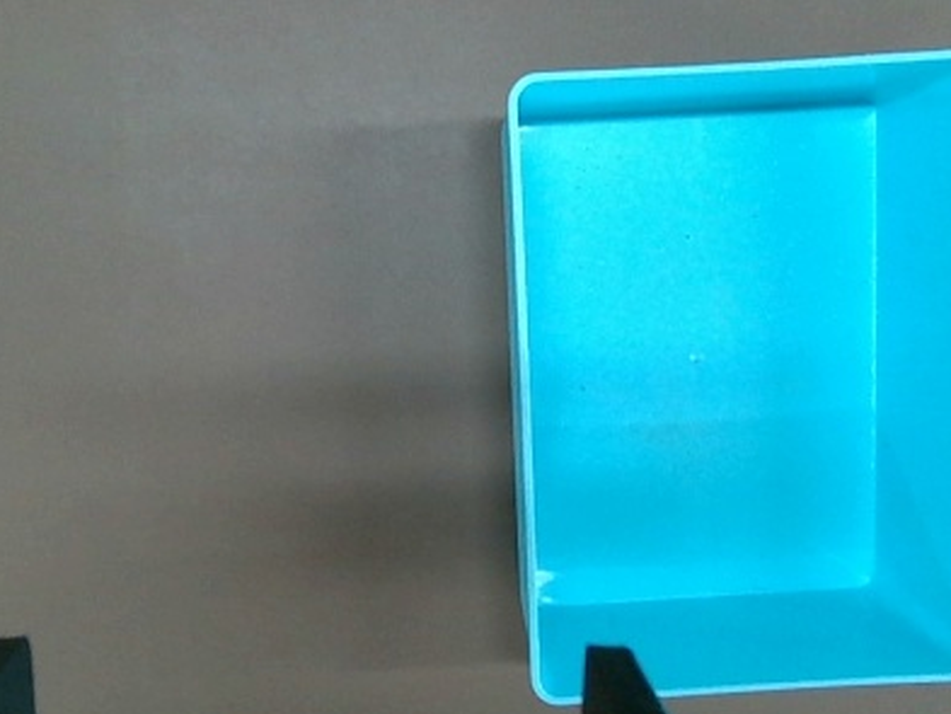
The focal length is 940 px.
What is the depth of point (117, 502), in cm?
57.7
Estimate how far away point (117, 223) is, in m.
0.56
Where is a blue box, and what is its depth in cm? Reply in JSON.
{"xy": [758, 71], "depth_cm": 45.6}
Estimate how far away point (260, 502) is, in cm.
57.7
